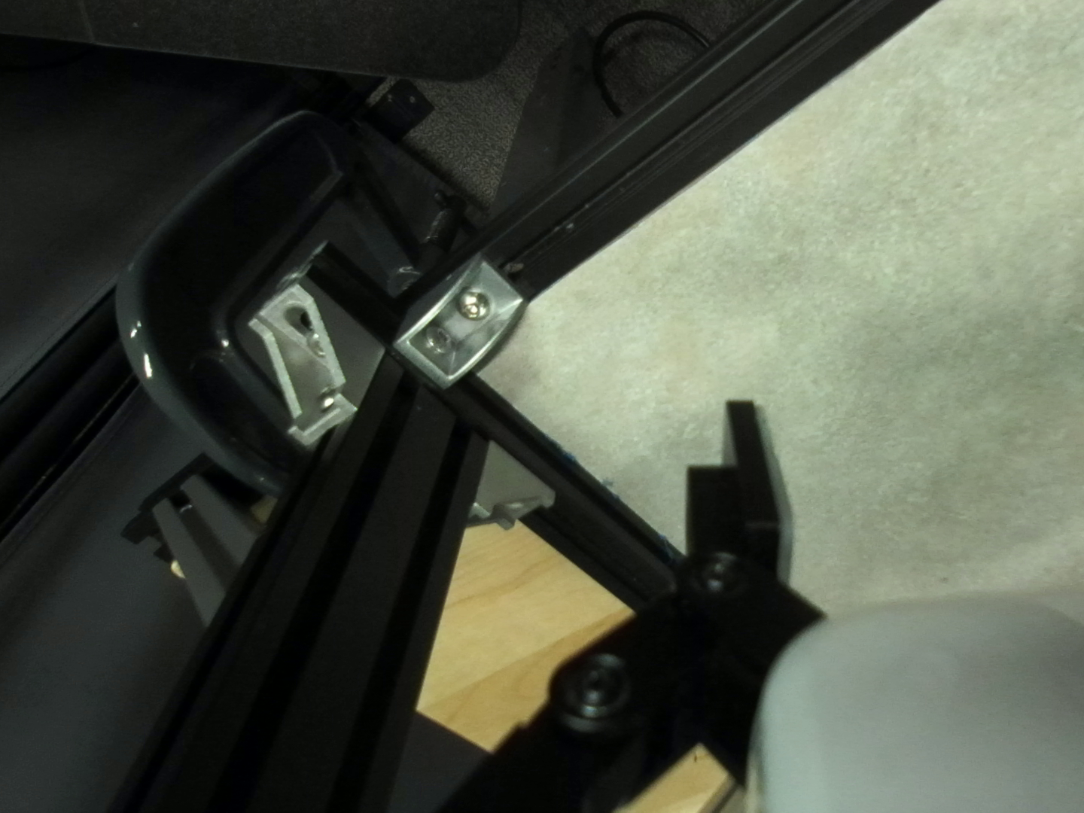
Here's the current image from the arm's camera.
Please check if the silver bracket at pixel 461,320's width goes beyond 5 cm.
No

I need the length of the silver bracket at pixel 461,320. In cm, please.
3.5

How far is the silver bracket at pixel 461,320 from me, looking through this camera in cm?
22.6

